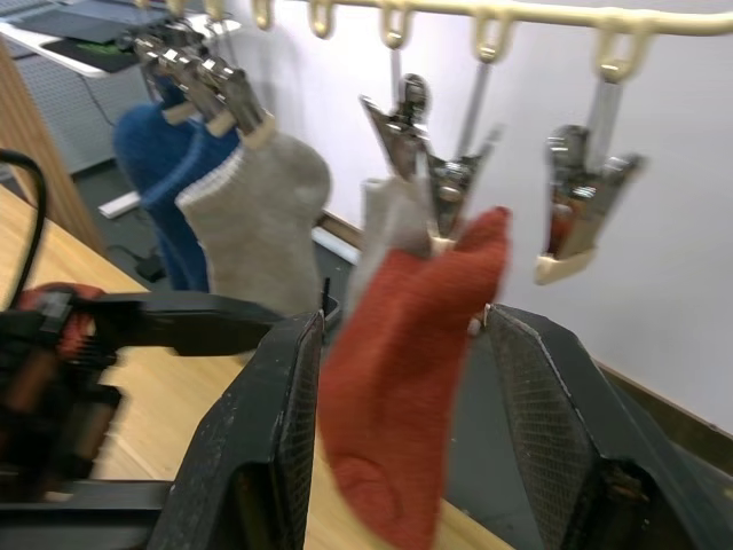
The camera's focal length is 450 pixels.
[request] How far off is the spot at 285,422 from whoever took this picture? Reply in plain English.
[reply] The range from the camera to the spot at 285,422 is 6.5 cm.
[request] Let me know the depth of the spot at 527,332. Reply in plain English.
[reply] Along the camera's viewing axis, the spot at 527,332 is 8.4 cm out.
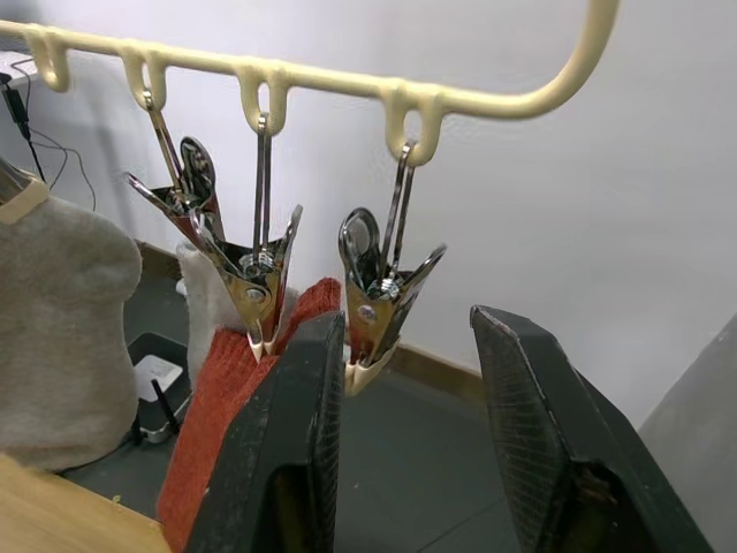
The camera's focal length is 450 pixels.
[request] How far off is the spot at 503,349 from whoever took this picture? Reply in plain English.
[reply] The range from the camera to the spot at 503,349 is 8.5 cm.
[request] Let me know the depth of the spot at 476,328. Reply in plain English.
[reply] Along the camera's viewing axis, the spot at 476,328 is 10.5 cm out.
